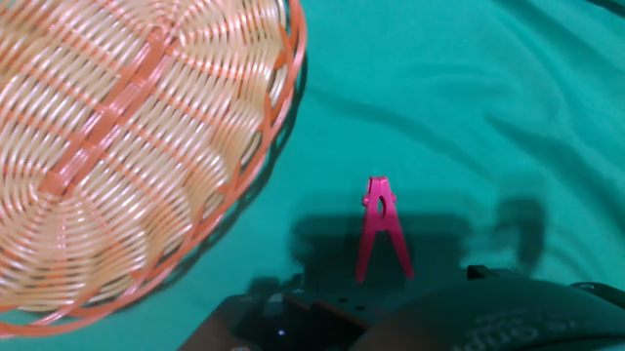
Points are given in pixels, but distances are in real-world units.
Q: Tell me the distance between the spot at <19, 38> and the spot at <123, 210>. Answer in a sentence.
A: distance from the spot at <19, 38> to the spot at <123, 210> is roughly 92 mm
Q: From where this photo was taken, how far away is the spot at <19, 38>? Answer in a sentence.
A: The distance between the lens and the spot at <19, 38> is 203 mm.
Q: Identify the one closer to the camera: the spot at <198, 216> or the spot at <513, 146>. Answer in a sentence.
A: Weighing the spot at <198, 216> against the spot at <513, 146> for camera distance, the nearer is the spot at <198, 216>.
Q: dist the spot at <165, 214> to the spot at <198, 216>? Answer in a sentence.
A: Measured point to point, the spot at <165, 214> and the spot at <198, 216> are 22 mm apart.
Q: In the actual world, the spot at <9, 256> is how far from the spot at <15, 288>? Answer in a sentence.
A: A straight line from the spot at <9, 256> to the spot at <15, 288> would be 16 mm long.
